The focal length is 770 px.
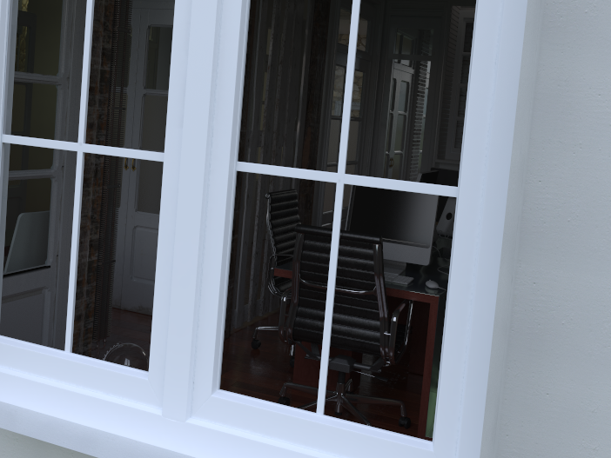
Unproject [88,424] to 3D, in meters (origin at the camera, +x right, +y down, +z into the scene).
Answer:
(-0.57, 0.51, 2.06)

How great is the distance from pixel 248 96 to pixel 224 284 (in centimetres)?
327

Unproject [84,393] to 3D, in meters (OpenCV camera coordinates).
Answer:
(-0.58, 0.43, 2.05)

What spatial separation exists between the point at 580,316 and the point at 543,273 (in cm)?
12

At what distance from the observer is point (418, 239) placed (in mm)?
4055

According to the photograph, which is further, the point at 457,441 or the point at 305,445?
the point at 305,445

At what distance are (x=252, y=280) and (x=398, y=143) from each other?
3.57 m

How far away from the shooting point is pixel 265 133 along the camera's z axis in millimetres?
5408

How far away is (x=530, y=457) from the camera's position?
1.75 m

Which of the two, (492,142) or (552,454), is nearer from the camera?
(492,142)

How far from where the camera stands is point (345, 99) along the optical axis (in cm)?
172

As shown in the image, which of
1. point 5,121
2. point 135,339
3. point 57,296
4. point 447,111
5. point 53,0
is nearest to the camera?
point 5,121

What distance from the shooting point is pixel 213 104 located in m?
1.83

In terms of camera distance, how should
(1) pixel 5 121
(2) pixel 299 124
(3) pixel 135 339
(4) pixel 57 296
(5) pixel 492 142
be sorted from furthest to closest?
(2) pixel 299 124, (3) pixel 135 339, (4) pixel 57 296, (1) pixel 5 121, (5) pixel 492 142

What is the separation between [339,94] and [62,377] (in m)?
4.94

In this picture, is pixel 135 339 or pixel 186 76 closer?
pixel 186 76

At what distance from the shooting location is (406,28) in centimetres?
728

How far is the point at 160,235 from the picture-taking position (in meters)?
1.93

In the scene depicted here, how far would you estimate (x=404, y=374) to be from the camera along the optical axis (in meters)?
4.81

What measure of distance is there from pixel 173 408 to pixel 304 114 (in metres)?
4.27

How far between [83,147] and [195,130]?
0.37 metres

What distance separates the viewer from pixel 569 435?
1.71m

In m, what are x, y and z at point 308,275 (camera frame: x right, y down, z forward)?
(0.01, 0.22, 3.69)
